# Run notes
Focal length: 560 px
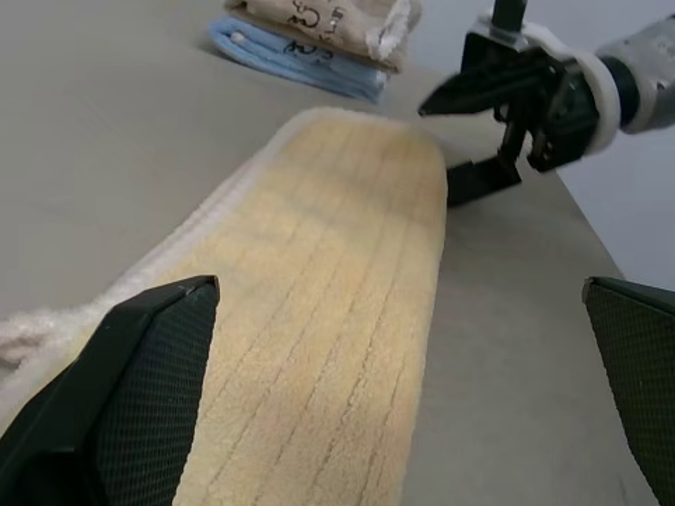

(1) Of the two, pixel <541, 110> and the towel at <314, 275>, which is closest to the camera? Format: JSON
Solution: {"value": "towel at <314, 275>"}
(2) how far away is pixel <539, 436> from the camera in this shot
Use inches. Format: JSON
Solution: {"value_in": 7.9}
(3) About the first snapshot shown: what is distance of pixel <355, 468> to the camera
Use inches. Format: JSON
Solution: {"value_in": 6.4}
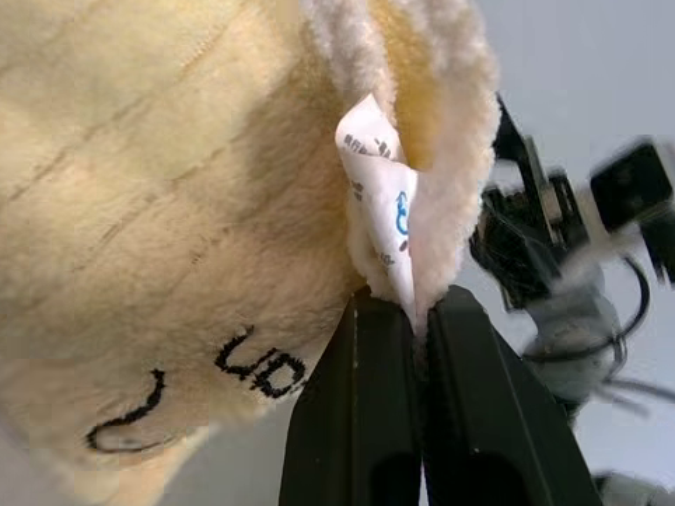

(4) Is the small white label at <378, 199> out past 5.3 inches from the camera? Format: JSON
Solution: {"value": false}
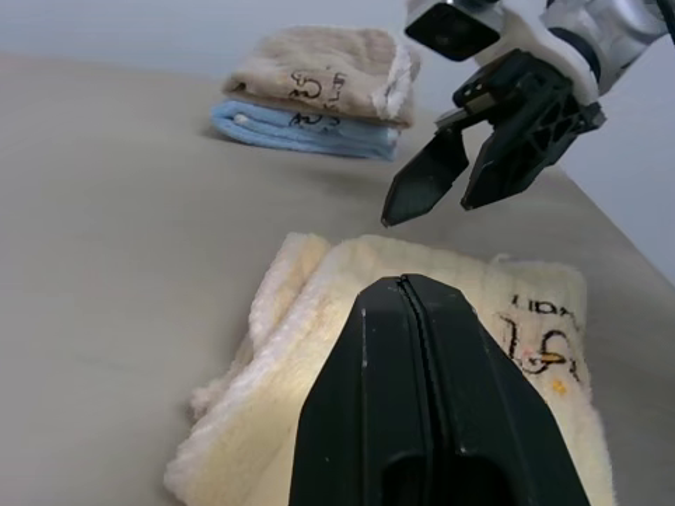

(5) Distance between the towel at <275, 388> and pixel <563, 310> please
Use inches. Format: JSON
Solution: {"value_in": 5.4}
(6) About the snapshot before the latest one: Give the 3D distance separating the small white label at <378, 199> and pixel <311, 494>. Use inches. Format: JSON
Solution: {"value_in": 1.6}
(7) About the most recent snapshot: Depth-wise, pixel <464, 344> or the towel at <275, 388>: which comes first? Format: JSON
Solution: {"value": "pixel <464, 344>"}
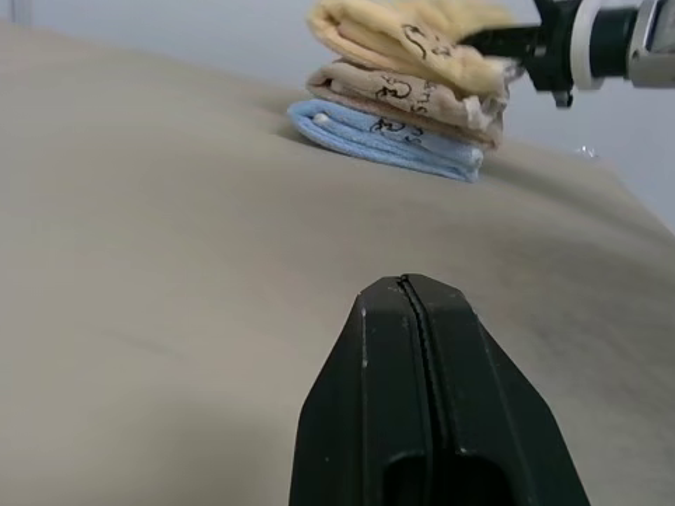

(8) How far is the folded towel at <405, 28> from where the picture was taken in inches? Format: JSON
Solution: {"value_in": 15.6}
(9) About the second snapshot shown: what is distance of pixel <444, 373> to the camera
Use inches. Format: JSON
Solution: {"value_in": 2.8}
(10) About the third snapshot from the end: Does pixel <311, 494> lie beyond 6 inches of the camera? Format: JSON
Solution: {"value": false}
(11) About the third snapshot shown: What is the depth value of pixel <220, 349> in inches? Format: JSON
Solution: {"value_in": 8.8}
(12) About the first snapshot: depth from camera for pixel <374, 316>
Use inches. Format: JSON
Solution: {"value_in": 8.7}
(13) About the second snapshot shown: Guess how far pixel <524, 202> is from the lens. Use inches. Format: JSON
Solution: {"value_in": 11.9}
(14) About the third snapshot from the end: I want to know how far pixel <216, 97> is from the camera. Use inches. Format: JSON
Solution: {"value_in": 3.5}
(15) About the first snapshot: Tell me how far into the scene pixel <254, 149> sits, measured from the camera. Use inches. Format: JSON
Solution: {"value_in": 13.0}
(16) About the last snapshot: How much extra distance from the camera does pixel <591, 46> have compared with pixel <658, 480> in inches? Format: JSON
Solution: {"value_in": 7.8}
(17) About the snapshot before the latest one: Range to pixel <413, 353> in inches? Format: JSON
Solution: {"value_in": 2.7}
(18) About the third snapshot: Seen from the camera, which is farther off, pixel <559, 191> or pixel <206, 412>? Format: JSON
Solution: {"value": "pixel <559, 191>"}
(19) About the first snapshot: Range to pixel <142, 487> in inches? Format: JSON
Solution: {"value_in": 2.7}
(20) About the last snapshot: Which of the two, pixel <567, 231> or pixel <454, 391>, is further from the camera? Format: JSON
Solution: {"value": "pixel <567, 231>"}
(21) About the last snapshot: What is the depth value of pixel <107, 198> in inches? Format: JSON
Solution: {"value_in": 10.6}
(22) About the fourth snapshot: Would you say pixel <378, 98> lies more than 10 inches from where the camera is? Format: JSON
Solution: {"value": true}
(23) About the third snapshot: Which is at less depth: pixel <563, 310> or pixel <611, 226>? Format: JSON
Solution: {"value": "pixel <563, 310>"}
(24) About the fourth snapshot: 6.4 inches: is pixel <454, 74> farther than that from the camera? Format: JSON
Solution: {"value": true}
